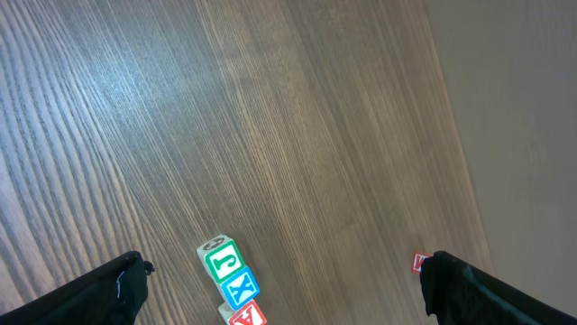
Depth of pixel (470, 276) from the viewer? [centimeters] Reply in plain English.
From the viewpoint of this photo, pixel (470, 276) is 7.5cm away.
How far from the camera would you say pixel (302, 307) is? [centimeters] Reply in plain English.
Pixel (302, 307) appears at a camera distance of 33.2cm.
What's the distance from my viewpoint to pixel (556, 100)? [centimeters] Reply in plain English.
Along the camera's viewing axis, pixel (556, 100) is 38.6cm out.
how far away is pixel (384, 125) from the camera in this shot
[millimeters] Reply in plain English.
The range from the camera to pixel (384, 125) is 414mm.
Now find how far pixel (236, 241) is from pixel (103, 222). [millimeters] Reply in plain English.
Measured point to point, pixel (103, 222) and pixel (236, 241) are 119mm apart.
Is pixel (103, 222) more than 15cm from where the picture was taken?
yes
